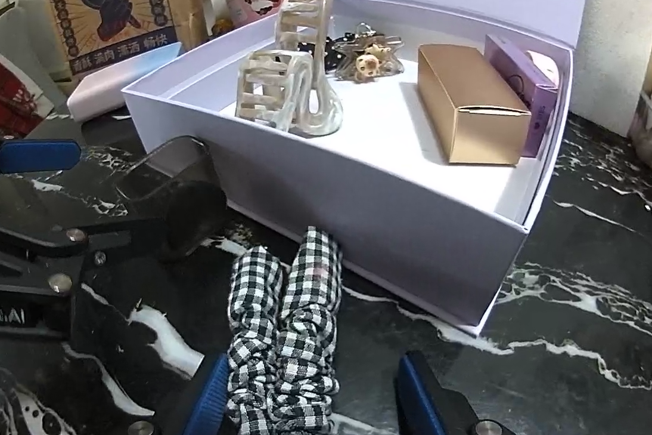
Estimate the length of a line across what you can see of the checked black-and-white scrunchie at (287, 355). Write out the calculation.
True span ≈ 3.6 cm
Opposite edges: (228, 354), (334, 358)
Apparent span = √((334 - 228)² + (358 - 354)²) = 106 px
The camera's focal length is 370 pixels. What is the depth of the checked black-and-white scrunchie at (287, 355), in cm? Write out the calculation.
Distance from the camera = focal length × true span / apparent span = 370 × 3.6 / 106 = 12.6 cm
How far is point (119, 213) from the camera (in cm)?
20.2
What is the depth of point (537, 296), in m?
0.14
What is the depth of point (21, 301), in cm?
8.4
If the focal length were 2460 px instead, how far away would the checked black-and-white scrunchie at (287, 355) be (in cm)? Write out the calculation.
Distance from the camera = focal length × true span / apparent span = 2460 × 3.6 / 106 = 83.5 cm
